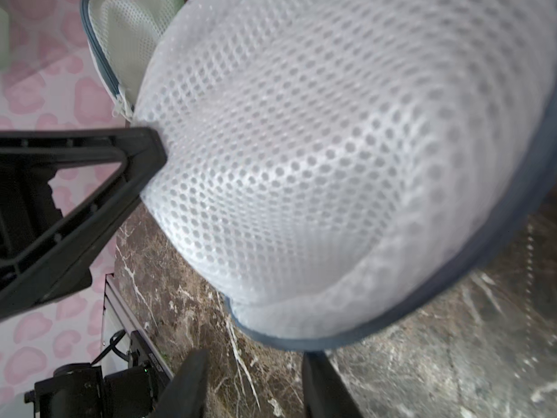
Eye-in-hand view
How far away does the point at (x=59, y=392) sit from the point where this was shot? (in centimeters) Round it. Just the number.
34

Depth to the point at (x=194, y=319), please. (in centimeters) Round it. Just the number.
37

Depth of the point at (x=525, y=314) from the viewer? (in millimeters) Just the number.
149

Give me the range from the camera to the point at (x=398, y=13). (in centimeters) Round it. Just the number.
7

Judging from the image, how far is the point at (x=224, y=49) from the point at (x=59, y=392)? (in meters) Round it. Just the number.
0.42

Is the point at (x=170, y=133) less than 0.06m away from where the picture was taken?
no

